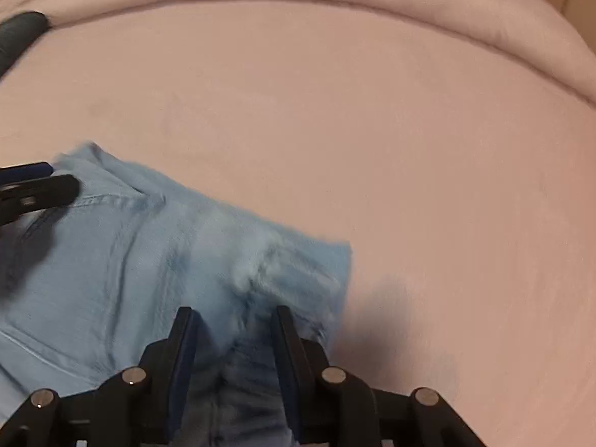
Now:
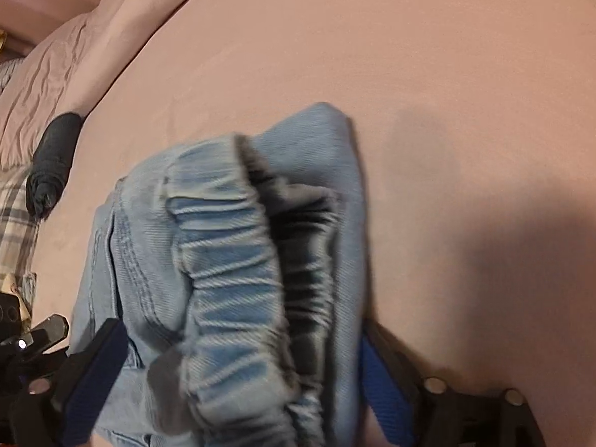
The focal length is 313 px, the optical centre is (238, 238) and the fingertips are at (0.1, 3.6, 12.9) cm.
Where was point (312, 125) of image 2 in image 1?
[337, 258]
